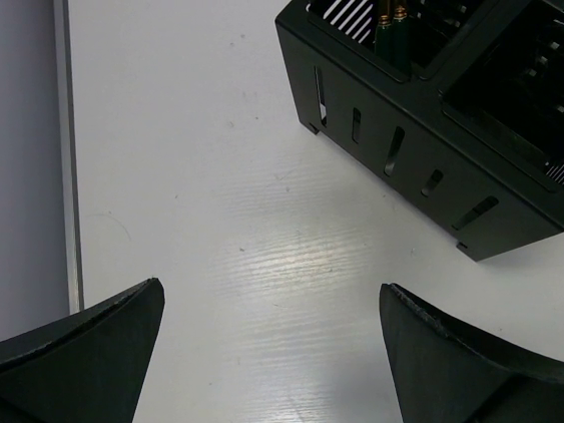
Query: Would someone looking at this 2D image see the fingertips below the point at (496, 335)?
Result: no
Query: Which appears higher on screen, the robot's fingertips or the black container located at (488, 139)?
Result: the black container located at (488, 139)
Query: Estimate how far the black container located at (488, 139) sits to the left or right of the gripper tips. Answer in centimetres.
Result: 10.6 to the right
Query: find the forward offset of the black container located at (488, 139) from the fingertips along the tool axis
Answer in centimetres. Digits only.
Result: 8.2
